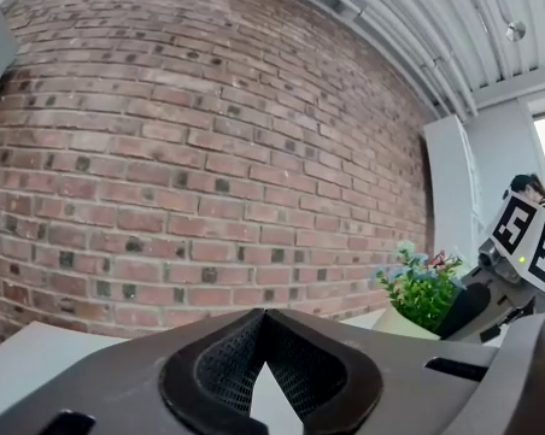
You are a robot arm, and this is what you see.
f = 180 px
Q1. Where along the depth axis is the point at (428, 237), counting from the camera?
(1) 1.051 meters
(2) 0.515 meters
A1. 1

Q2. what is distance of the point at (330, 250) to the camera
(1) 1.108 meters
(2) 3.622 meters
(3) 2.003 meters
(4) 0.613 meters
A2. 4

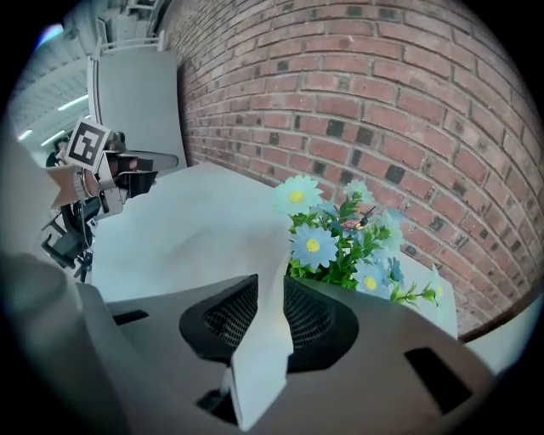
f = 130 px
Q3. Where along the depth axis is the point at (173, 266), counting from the camera?
(1) 0.205 meters
(2) 0.846 meters
(3) 0.417 meters
A3. 1

Q4. what is distance of the point at (184, 140) to the camera
(1) 0.475 meters
(2) 0.841 meters
A4. 2

